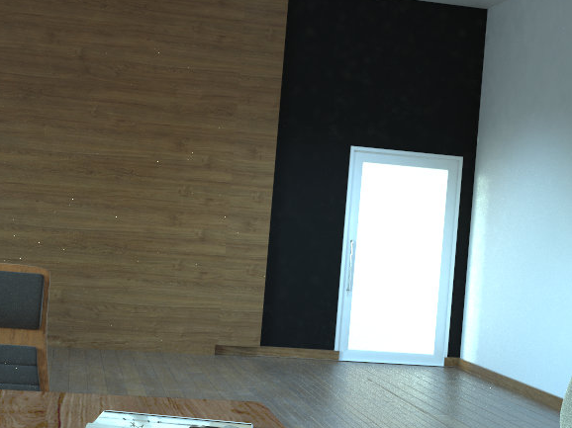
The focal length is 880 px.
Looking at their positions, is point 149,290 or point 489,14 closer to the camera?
point 149,290

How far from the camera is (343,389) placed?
730cm

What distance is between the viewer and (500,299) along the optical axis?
8.48 meters

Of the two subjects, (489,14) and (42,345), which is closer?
(42,345)

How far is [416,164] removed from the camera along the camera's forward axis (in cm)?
907

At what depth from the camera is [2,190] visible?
315 inches

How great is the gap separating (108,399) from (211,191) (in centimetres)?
609

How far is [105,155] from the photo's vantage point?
8.22 metres

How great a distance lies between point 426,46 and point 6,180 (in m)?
4.40

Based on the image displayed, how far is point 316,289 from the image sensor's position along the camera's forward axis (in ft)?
28.9

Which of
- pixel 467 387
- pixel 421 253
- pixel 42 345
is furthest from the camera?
pixel 421 253

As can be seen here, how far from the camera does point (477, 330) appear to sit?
29.1 feet

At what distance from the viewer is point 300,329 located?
8.79m

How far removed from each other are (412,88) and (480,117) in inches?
30.7

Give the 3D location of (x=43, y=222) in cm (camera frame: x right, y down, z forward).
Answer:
(-228, 8, 808)

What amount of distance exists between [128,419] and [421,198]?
7208 mm

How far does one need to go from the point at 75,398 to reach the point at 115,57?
20.5ft

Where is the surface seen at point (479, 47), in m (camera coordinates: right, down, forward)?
(1.99, -1.72, 9.22)

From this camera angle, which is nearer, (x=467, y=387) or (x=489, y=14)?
(x=467, y=387)

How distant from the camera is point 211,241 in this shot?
8465 millimetres

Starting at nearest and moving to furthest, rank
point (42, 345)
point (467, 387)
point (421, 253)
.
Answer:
1. point (42, 345)
2. point (467, 387)
3. point (421, 253)

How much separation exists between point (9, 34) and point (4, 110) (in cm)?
71

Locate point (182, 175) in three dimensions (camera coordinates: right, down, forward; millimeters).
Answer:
(-997, -372, 8394)
